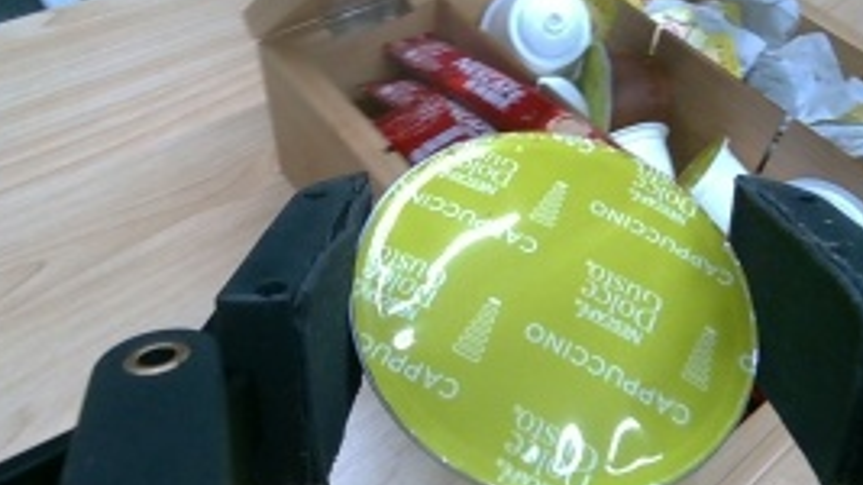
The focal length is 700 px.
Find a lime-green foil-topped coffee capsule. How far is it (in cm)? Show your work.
Position in the image: (554, 334)
Opposite edges: (353, 320), (751, 320)
Size in the image = 751 − 353 = 398 px
Actual size ≈ 4.5 cm
Distance from the camera = focal length × actual size ÷ size in the image = 700 × 4.5 ÷ 398 = 7.9 cm
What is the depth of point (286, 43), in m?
0.28
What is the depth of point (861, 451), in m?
0.07
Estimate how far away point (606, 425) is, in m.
0.07
